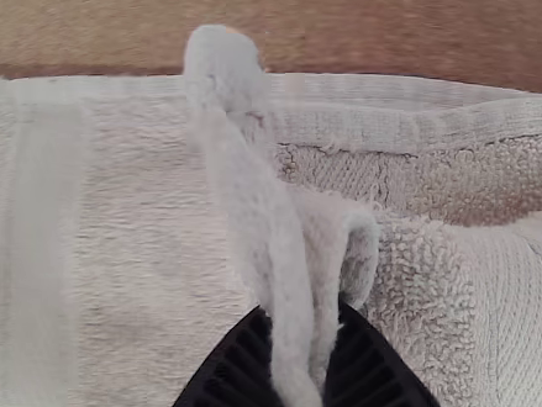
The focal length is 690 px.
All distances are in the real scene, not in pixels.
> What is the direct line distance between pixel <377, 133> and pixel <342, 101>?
1.4 centimeters
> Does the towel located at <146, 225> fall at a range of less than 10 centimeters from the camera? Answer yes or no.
no
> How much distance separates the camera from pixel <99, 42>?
20.2 centimeters
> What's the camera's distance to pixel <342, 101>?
19.1 centimeters
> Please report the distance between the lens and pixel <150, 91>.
19.6 centimeters
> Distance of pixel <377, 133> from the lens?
18.7 centimeters
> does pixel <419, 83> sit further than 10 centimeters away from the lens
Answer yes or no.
yes
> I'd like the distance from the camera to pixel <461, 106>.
18.9 centimeters
